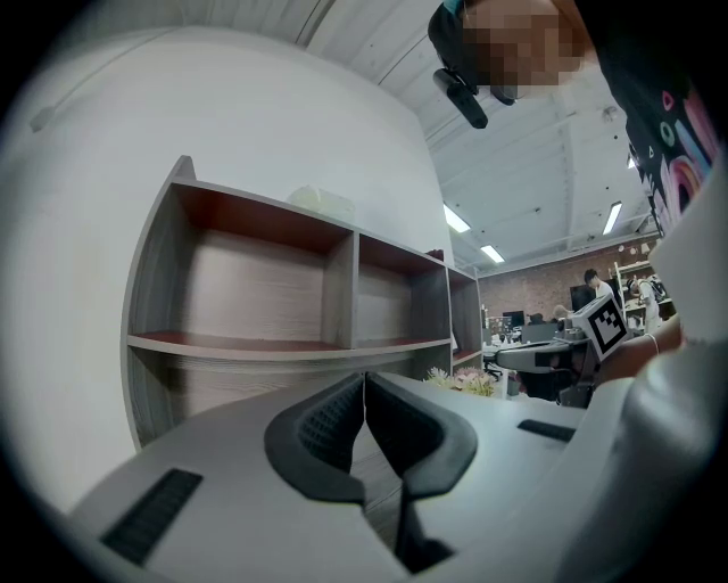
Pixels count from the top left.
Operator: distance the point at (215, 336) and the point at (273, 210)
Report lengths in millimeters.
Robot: Approx. 248 millimeters
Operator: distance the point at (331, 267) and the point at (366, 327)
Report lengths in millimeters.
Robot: Approx. 190 millimeters
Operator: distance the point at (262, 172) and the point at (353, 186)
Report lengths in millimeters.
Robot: Approx. 263 millimeters
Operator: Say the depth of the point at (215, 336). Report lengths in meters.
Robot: Approx. 0.251 meters
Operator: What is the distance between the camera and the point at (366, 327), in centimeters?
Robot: Approx. 45.4 centimeters
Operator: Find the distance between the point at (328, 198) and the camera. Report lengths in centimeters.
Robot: Approx. 32.1 centimeters
